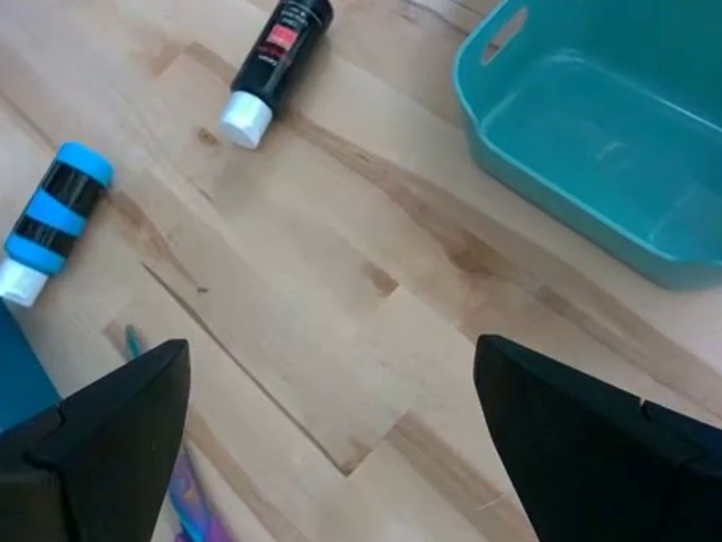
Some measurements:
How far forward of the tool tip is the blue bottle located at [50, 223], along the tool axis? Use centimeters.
19.5 centimeters
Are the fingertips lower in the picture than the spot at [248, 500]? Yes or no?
no
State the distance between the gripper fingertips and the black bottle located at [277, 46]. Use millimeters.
240 millimeters
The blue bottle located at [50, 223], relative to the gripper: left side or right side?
left
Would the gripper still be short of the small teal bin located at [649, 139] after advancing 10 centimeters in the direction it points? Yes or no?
yes
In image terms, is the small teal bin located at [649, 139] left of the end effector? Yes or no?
no
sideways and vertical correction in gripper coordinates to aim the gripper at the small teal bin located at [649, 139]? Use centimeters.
16.4 centimeters to the right, 3.0 centimeters up
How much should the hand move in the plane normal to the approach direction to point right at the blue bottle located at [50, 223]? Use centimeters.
15.3 centimeters to the left, 2.0 centimeters down
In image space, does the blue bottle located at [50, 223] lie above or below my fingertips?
above
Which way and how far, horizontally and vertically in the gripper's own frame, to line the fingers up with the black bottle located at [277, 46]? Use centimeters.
2.1 centimeters to the left, 7.5 centimeters up
